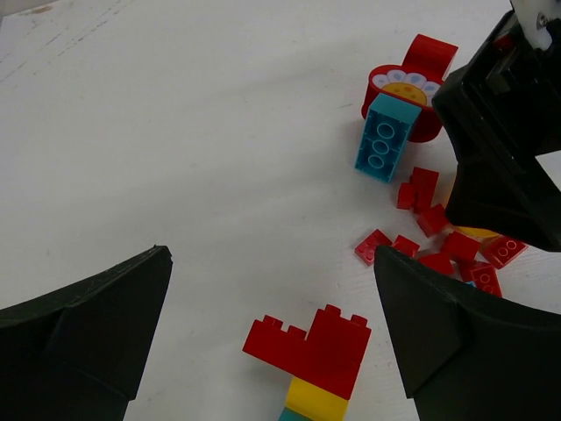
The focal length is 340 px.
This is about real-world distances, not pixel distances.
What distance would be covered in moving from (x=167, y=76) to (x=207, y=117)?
0.077 meters

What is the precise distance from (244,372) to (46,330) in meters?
0.195

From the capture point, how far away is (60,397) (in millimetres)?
79

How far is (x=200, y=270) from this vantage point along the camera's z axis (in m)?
0.280

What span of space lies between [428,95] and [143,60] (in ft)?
0.997

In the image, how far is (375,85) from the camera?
0.245 m

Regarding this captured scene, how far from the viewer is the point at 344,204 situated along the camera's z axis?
0.918 feet

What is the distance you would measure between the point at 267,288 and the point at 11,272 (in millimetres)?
238

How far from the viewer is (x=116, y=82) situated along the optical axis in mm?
372

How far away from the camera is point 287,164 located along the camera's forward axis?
301 millimetres

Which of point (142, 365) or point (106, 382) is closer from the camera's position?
point (106, 382)

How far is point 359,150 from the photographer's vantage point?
10.49 inches

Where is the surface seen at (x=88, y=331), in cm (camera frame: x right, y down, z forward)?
(-5.1, 3.1, 8.9)

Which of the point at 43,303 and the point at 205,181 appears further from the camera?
the point at 205,181

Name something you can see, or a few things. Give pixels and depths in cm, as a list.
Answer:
- teal brick [383,136]: 24.5 cm

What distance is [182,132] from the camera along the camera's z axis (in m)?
0.333

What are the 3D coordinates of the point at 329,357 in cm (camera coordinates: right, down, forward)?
(2.5, 7.6, 18.4)

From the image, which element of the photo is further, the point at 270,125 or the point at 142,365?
the point at 270,125
